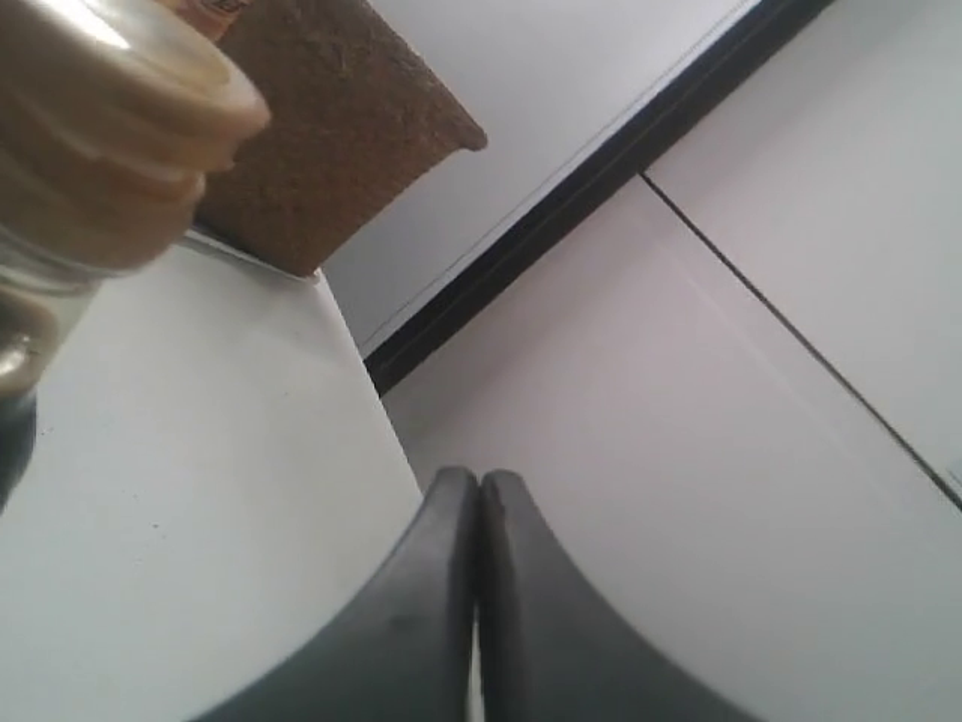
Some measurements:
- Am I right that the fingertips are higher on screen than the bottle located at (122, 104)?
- no
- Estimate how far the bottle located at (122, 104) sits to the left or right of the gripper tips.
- 1.7 inches to the left
